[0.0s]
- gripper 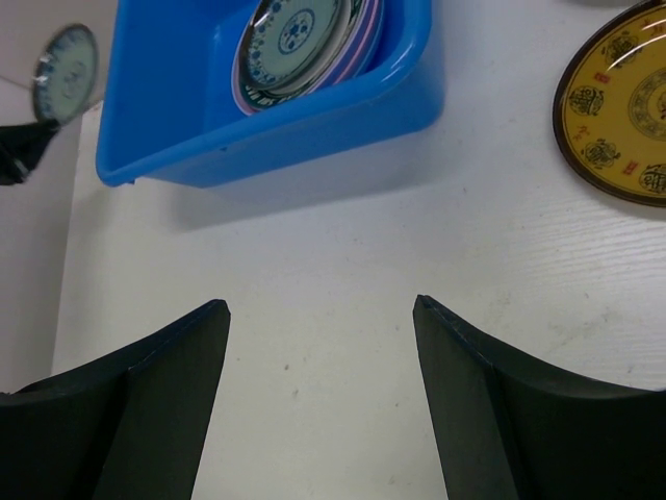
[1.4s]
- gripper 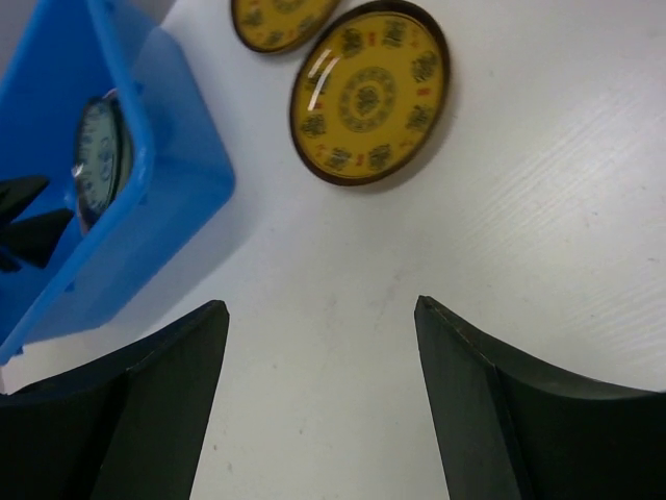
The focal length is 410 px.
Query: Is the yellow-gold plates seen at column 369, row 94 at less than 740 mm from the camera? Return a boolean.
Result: true
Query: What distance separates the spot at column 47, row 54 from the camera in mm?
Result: 477 mm
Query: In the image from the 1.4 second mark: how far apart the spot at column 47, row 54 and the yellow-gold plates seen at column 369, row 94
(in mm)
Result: 404 mm
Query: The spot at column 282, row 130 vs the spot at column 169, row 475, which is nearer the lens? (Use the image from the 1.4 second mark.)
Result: the spot at column 169, row 475
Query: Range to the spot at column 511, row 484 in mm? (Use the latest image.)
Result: 71 mm
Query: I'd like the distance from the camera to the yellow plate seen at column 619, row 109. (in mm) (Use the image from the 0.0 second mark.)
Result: 284 mm
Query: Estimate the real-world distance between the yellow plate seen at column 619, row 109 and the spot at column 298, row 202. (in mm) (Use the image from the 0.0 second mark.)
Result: 290 mm
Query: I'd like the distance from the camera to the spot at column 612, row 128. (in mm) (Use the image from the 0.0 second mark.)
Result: 284 mm
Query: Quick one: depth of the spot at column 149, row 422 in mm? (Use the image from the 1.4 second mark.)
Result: 87 mm
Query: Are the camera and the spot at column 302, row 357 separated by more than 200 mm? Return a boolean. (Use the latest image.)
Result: true
